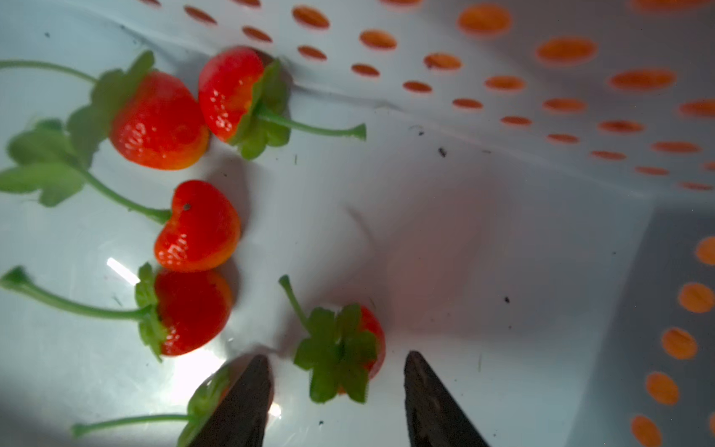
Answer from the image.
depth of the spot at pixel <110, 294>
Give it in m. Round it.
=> 0.10m
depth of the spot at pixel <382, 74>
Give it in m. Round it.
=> 0.07m
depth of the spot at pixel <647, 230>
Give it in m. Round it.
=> 0.11m
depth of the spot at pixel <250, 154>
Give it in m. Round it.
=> 0.09m
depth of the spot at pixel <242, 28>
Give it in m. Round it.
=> 0.07m
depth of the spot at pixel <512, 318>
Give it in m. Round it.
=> 0.11m
